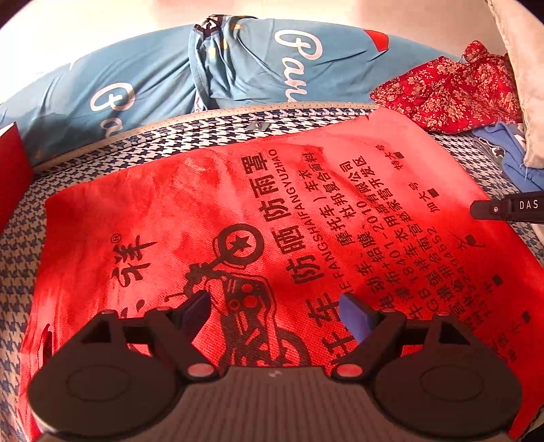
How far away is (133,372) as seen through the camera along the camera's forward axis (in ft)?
0.178

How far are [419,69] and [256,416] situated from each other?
604 mm

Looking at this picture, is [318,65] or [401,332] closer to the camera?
[401,332]

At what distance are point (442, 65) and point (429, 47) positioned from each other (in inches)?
3.02

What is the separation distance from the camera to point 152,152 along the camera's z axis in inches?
12.21

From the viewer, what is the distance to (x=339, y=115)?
1.297 ft

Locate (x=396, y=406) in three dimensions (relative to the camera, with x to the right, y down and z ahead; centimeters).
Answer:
(2.8, 3.9, 4.4)

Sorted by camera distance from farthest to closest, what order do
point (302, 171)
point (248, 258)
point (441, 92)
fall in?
point (441, 92) > point (302, 171) > point (248, 258)

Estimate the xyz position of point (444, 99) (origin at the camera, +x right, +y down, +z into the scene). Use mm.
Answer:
(313, -251, 337)

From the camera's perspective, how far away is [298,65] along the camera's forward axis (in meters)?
0.358

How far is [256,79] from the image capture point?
35.4 centimetres

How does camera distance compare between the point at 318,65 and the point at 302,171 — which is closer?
the point at 302,171

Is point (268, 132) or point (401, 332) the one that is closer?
point (401, 332)

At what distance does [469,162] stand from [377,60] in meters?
0.255

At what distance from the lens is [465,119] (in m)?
0.336

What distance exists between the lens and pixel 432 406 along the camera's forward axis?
0.041 m

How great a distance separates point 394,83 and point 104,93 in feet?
1.741

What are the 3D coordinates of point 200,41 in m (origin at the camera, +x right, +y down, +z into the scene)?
(-0.113, -0.301, 0.297)

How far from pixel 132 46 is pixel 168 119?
0.512 ft

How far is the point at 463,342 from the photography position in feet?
0.224

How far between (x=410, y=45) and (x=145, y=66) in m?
0.522

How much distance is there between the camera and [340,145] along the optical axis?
27.6 cm

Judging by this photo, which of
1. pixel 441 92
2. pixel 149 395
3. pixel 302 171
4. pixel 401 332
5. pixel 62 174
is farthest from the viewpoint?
pixel 441 92
